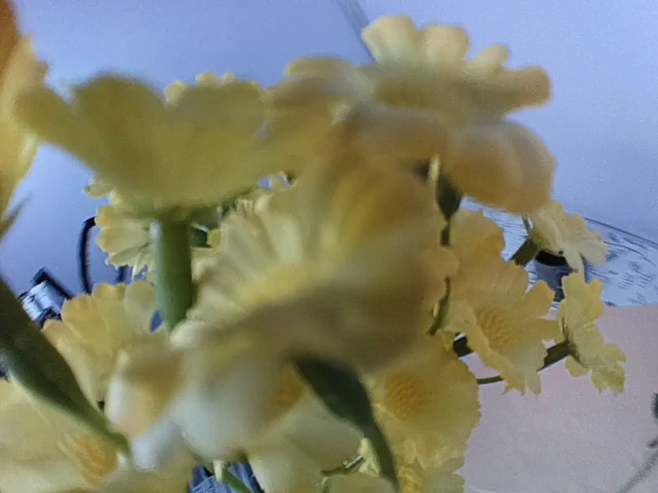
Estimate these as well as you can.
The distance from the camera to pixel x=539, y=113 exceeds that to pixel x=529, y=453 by 18.6 centimetres.
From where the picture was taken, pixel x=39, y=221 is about 52.7 centimetres away.
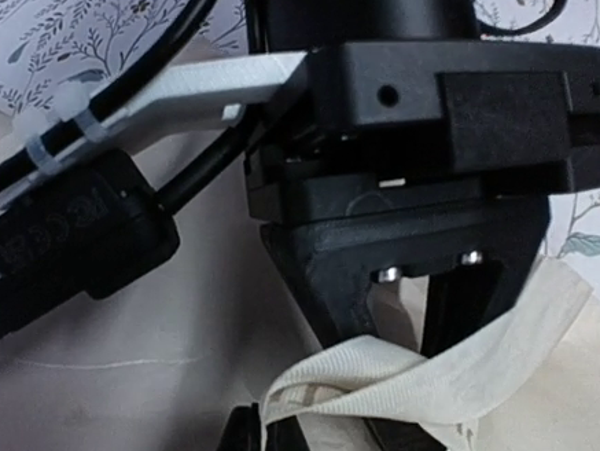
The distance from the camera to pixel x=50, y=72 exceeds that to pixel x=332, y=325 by 17.1 centimetres.
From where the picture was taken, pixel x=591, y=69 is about 7.0 centimetres away.
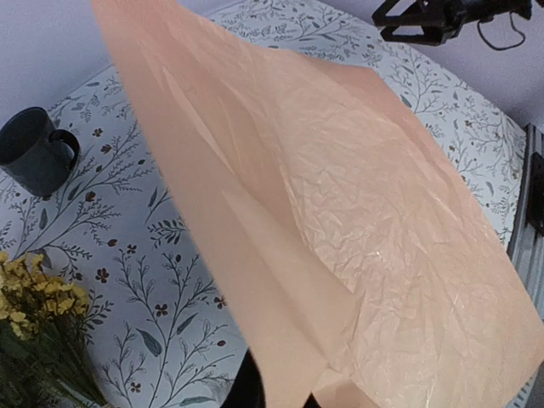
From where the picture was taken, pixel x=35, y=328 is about 20.6 centimetres away.
